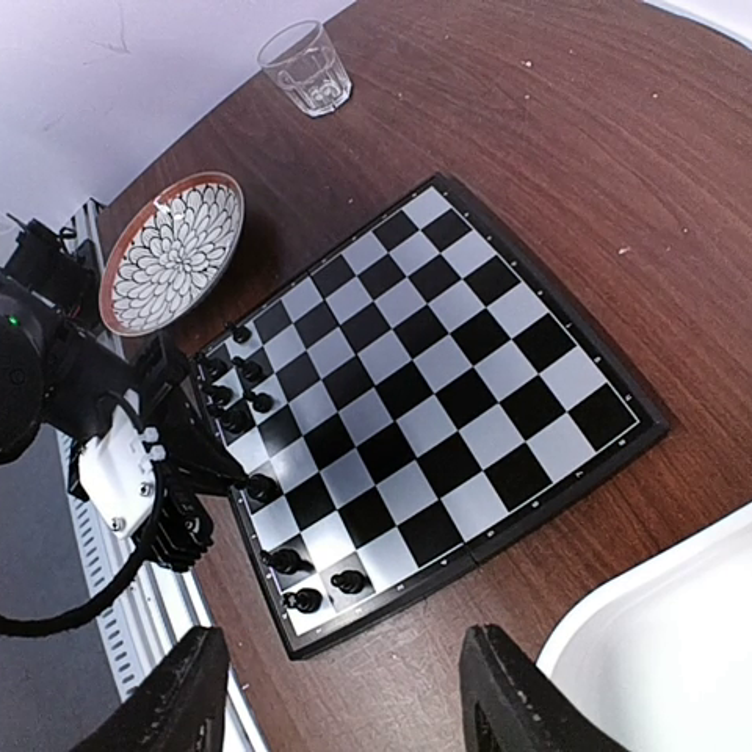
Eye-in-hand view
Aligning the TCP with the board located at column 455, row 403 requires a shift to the right.
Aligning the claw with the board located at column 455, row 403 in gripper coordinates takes 2.9 inches right and 2.6 inches down.
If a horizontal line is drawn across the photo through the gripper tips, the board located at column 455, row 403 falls above it.
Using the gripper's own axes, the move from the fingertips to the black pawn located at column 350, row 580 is 0.3 inches right, 6.3 inches down and 6.9 inches forward.
